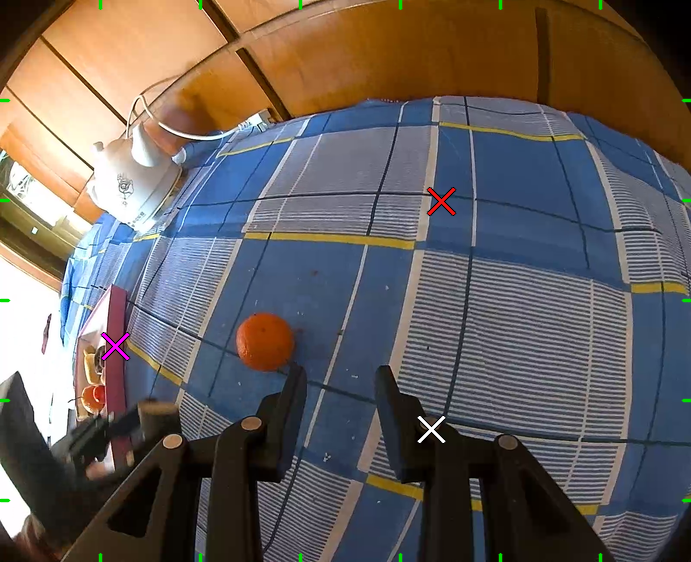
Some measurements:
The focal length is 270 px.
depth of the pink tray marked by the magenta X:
0.251 meters
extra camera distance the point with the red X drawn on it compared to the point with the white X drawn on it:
0.109 meters
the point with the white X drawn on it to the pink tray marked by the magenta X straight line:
0.367 meters
